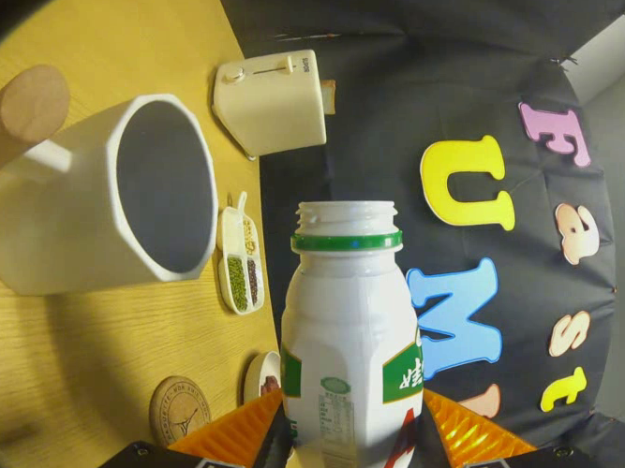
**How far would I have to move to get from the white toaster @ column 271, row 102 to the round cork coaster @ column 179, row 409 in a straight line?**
A string stretched from the white toaster @ column 271, row 102 to the round cork coaster @ column 179, row 409 would measure 48.9 cm.

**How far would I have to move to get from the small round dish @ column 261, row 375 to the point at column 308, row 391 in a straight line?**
A string stretched from the small round dish @ column 261, row 375 to the point at column 308, row 391 would measure 34.8 cm.

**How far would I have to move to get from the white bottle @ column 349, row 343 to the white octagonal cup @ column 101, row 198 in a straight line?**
A string stretched from the white bottle @ column 349, row 343 to the white octagonal cup @ column 101, row 198 would measure 10.4 cm.

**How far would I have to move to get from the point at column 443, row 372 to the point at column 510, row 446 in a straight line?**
A string stretched from the point at column 443, row 372 to the point at column 510, row 446 would measure 87.3 cm.

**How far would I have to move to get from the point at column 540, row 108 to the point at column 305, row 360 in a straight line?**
A string stretched from the point at column 540, row 108 to the point at column 305, row 360 would measure 140.8 cm.

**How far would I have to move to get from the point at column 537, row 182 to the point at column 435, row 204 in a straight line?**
A string stretched from the point at column 537, row 182 to the point at column 435, row 204 would measure 44.3 cm.

